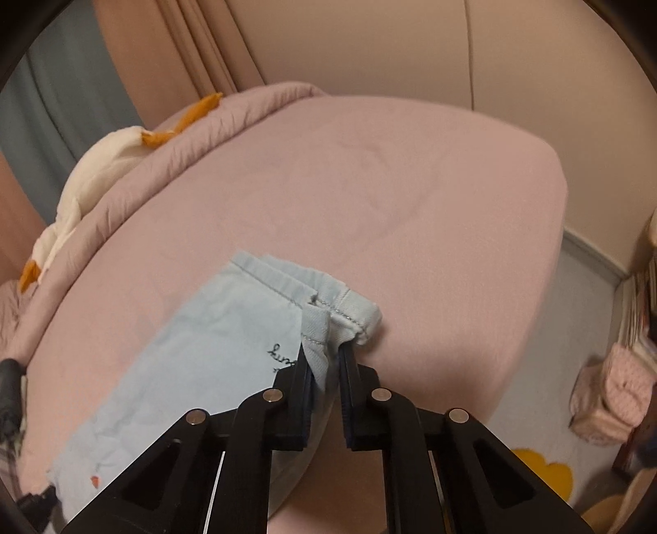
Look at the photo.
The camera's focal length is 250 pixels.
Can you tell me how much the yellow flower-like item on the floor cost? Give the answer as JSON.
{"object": "yellow item on the floor", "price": null, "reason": "The photo doesn't show what it cost, so I can't tell."}

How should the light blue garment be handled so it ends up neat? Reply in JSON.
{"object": "light blue garment", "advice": ["grip it gently by the thick hemmed edge", "lift it slowly so it doesn't bunch up", "lay it flat and smooth out the creases before folding"]}

Check which of the spot at 440,352 and the spot at 274,111 is farther from the camera.
The spot at 274,111

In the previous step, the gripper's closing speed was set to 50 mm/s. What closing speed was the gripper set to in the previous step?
The gripper's closing speed was set to 50 mm/s.

When you look at this photo, can you tell me which of the two, the spot at 172,164 or the pants at 214,353, is positioned farther away from the camera that took it?
The spot at 172,164

Find the distance between the pants at 214,353 and the spot at 172,164. Roughly is fine.
Roughly 55 cm

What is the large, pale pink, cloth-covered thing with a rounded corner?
A bed with a pink sheet.

